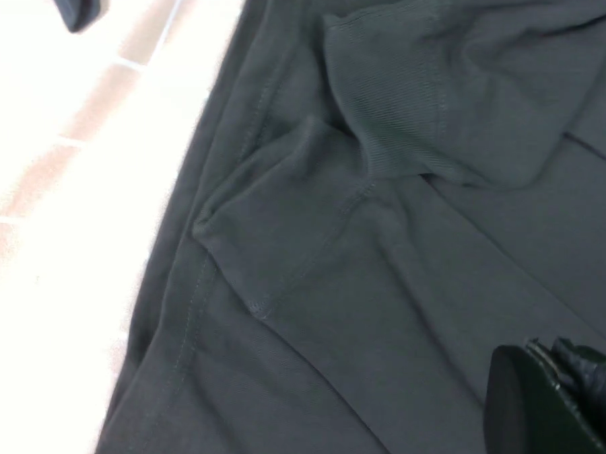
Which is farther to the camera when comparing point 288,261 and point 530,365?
point 288,261

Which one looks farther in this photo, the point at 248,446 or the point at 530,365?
the point at 248,446

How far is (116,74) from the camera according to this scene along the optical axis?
25.7 centimetres

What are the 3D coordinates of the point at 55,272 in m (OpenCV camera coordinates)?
(-0.110, 0.020, 0.273)

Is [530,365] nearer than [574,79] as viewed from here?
Yes

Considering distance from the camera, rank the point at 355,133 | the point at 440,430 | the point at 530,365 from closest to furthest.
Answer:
the point at 530,365
the point at 355,133
the point at 440,430

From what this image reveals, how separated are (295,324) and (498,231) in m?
0.12

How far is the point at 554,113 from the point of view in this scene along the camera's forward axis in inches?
13.05

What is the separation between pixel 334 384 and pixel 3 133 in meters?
0.20

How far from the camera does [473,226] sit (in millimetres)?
331

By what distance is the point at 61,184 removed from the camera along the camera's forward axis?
0.26 metres

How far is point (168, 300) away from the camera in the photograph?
292 mm

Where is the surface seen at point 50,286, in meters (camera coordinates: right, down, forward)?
(-0.112, 0.027, 0.274)

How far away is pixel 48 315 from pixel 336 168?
149 millimetres

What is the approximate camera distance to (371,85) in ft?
0.97

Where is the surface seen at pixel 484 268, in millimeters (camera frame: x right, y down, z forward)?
(102, 23, 339)

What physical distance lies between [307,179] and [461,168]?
3.41 inches

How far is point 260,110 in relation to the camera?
0.28 metres

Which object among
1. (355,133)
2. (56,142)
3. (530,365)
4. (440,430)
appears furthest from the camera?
(440,430)

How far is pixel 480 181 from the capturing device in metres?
0.33

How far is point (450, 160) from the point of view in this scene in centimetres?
32.0

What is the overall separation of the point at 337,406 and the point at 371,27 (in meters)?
0.20

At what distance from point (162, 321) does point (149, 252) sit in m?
0.04
